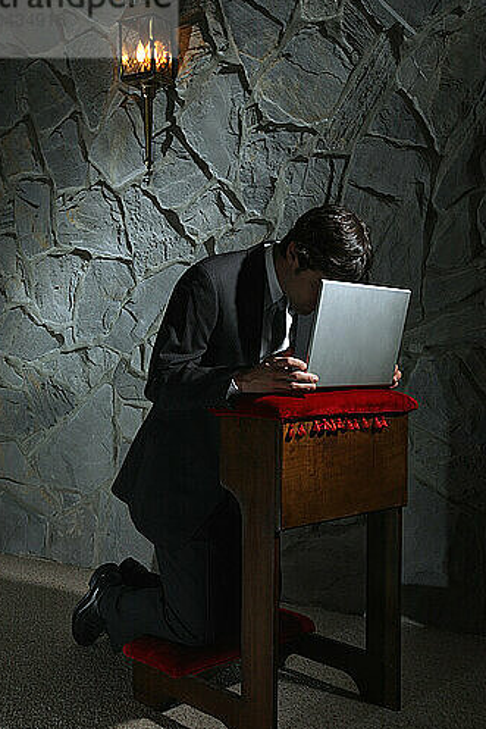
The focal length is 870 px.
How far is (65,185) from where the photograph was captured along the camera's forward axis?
10.7ft

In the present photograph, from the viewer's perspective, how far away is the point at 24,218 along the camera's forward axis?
339 cm

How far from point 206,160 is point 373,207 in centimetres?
65

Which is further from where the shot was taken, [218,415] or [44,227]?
[44,227]

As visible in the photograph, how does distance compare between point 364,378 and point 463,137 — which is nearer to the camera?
point 364,378

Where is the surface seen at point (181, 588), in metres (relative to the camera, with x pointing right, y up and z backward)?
(-0.14, -0.50, -1.95)

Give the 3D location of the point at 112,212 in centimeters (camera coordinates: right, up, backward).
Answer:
(-47, 55, -317)

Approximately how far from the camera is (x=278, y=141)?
9.23ft

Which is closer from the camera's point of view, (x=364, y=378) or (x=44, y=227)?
(x=364, y=378)

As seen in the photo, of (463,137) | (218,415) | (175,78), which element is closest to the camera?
(218,415)

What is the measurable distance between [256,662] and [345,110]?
5.58 ft

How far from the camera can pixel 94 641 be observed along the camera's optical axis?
234 cm

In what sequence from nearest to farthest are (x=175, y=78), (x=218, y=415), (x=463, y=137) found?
(x=218, y=415) < (x=463, y=137) < (x=175, y=78)

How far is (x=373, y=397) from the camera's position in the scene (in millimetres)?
1803

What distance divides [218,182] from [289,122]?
32 centimetres

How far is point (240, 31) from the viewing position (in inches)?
113

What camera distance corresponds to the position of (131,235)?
312cm

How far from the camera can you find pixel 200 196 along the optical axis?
2973 mm

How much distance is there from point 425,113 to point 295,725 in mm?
1701

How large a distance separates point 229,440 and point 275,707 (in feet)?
1.72

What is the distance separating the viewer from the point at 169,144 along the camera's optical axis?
120 inches

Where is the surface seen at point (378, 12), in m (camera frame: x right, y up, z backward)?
(0.40, 1.04, -2.62)

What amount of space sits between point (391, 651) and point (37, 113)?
2.40 meters
